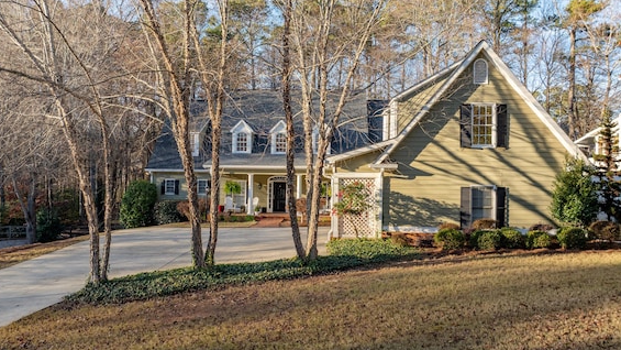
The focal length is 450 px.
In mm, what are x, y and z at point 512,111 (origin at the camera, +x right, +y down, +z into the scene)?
(6301, -1972, 14107)

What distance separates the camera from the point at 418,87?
15789mm

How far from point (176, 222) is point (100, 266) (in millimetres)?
12662

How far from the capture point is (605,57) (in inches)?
1031

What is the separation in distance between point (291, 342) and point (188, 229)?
1406 centimetres

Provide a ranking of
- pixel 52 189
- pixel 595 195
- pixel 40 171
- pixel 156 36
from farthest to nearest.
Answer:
1. pixel 52 189
2. pixel 40 171
3. pixel 595 195
4. pixel 156 36

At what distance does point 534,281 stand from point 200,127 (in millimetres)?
19361

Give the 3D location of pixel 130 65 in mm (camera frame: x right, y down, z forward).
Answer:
(-5112, -3102, 12564)

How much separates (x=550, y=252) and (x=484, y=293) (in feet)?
17.4

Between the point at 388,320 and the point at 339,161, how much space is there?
30.5 feet

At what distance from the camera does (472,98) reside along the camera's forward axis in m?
14.2

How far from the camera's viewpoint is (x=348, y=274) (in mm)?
9993

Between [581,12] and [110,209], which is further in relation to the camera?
[581,12]

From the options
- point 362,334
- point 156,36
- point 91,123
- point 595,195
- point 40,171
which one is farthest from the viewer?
point 91,123

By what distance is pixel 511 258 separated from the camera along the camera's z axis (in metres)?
11.4

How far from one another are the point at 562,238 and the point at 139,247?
12510 millimetres

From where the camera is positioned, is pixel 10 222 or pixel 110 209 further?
pixel 10 222

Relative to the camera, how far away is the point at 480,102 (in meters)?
14.2

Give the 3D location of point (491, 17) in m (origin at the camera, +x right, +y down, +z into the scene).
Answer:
(11.41, -9.93, 28.41)

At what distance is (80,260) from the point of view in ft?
40.6

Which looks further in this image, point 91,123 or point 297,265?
point 91,123

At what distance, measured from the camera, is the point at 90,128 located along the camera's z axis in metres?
22.9

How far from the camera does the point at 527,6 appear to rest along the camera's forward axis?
28863mm
